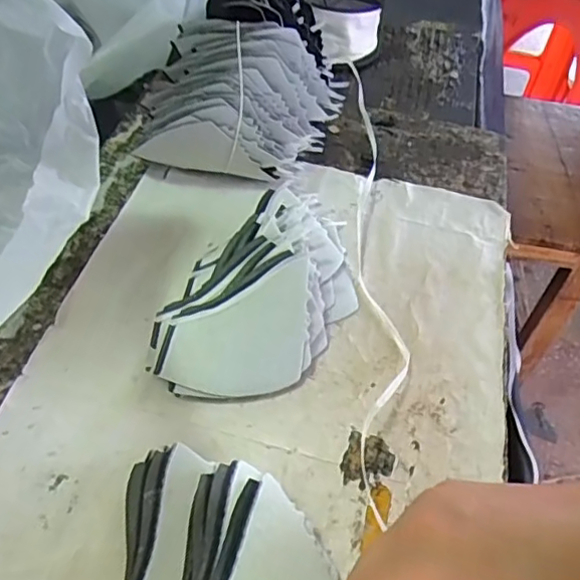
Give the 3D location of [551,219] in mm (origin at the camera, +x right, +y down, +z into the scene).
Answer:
(348, -94, 799)

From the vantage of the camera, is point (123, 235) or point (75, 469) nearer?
point (75, 469)

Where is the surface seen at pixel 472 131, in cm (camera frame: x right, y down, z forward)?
(15.1, -13.1, 49.5)

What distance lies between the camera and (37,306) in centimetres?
34.6

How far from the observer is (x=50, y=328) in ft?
1.10

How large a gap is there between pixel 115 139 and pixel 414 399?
11.38 inches

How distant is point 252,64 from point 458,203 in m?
0.17

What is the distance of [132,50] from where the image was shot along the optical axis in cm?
45.1

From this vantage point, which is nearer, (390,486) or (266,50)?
(390,486)

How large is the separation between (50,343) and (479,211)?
29.8cm

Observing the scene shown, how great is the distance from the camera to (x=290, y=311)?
0.32 metres

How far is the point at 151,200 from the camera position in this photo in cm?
40.9

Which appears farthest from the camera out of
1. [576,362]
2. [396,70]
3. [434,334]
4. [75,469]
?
[576,362]

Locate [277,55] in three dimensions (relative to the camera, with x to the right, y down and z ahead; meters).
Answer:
(-0.008, -0.156, 0.401)

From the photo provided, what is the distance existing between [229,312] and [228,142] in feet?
0.42

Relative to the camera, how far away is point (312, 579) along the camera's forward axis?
250 millimetres

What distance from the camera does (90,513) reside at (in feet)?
0.90

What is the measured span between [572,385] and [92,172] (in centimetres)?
120.2

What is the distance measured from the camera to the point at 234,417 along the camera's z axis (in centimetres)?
31.1

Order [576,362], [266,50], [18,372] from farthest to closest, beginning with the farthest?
[576,362] → [266,50] → [18,372]

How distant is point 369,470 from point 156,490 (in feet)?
0.34

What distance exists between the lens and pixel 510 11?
4.505ft

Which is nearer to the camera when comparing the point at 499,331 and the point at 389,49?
the point at 499,331
